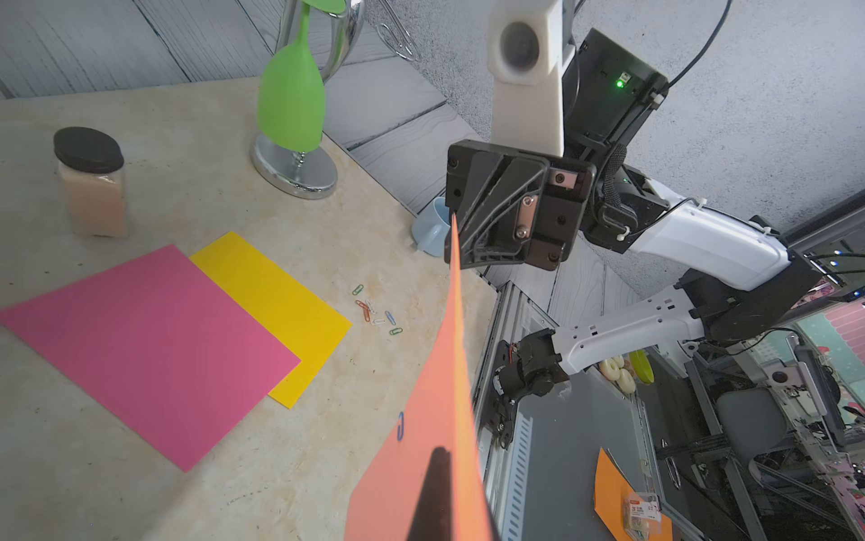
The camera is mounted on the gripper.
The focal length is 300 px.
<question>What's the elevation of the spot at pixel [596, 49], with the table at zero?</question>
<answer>41.5 cm</answer>
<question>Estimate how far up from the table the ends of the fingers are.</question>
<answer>31.7 cm</answer>
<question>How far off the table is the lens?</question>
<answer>40.2 cm</answer>
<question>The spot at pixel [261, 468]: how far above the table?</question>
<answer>0.0 cm</answer>
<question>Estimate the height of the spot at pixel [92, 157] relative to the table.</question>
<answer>10.1 cm</answer>
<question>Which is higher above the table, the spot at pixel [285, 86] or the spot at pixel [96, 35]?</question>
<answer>the spot at pixel [285, 86]</answer>
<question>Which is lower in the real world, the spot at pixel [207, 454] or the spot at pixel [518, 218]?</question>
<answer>the spot at pixel [207, 454]</answer>
